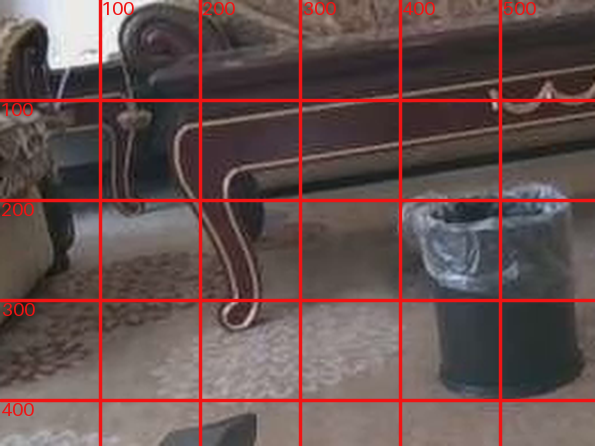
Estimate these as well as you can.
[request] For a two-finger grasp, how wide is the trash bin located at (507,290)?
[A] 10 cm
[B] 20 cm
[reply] B
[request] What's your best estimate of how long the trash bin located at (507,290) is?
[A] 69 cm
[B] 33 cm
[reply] B
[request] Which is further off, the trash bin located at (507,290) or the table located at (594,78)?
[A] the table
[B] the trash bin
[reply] A
